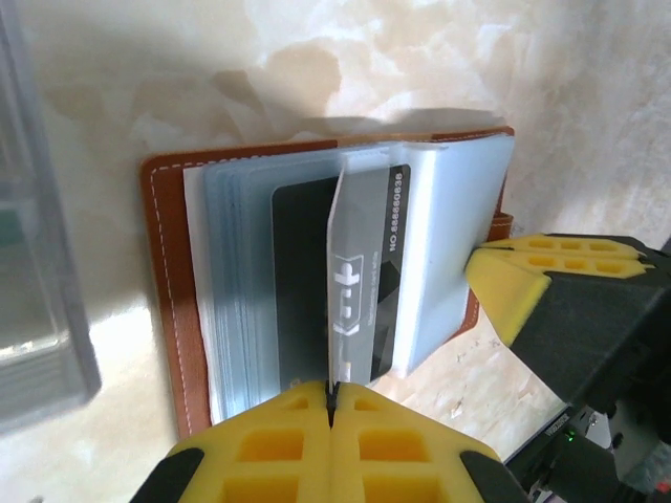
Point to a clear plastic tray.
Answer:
(42, 262)

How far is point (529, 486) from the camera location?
394 millimetres

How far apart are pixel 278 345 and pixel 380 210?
53 mm

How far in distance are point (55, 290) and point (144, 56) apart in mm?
57

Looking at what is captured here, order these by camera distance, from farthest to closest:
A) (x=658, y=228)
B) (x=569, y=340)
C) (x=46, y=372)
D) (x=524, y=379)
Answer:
1. (x=658, y=228)
2. (x=524, y=379)
3. (x=569, y=340)
4. (x=46, y=372)

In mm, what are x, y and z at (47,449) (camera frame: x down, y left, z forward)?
(49, 72, 104)

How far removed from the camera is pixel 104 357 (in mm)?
106

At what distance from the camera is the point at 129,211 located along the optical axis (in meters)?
0.099

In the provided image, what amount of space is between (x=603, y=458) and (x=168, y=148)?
0.447 metres

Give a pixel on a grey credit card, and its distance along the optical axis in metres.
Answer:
(356,262), 0.132 metres

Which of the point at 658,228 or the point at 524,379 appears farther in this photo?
the point at 658,228

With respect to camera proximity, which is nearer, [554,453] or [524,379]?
[524,379]

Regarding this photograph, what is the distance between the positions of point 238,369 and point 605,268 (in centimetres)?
14.1

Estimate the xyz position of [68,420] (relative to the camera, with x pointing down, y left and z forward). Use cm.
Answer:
(4.3, 6.7, 10.5)

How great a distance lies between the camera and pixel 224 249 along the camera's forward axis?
0.346ft

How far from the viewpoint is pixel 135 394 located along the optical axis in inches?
4.51

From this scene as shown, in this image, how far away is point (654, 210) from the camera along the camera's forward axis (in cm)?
39.0

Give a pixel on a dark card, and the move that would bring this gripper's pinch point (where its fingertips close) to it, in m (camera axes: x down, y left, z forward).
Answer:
(299,283), offset (-0.026, 0.009, 0.028)

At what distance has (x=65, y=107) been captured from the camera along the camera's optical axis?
0.277 ft

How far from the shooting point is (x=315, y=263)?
123mm
